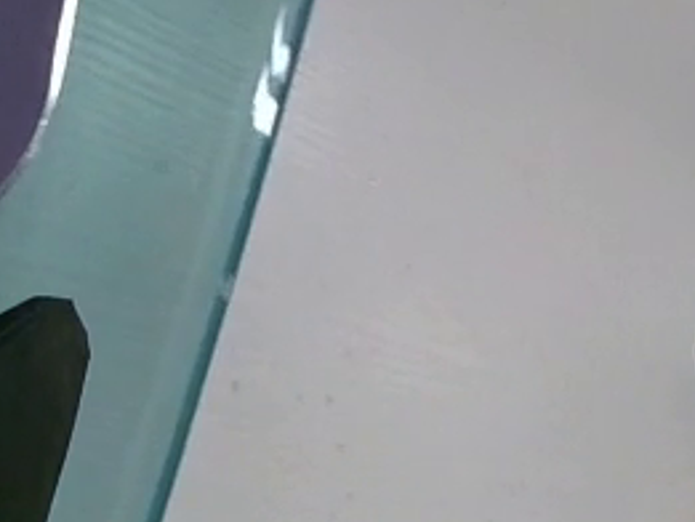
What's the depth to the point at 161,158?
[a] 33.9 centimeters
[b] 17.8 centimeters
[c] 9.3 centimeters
a
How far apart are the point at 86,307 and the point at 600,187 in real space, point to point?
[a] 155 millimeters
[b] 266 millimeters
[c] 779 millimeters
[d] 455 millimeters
b
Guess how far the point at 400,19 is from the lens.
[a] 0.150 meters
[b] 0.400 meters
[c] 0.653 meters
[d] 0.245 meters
b
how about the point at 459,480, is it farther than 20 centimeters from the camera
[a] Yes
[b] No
a
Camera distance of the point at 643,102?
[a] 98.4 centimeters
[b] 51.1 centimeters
b
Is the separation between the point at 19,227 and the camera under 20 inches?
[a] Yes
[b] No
a
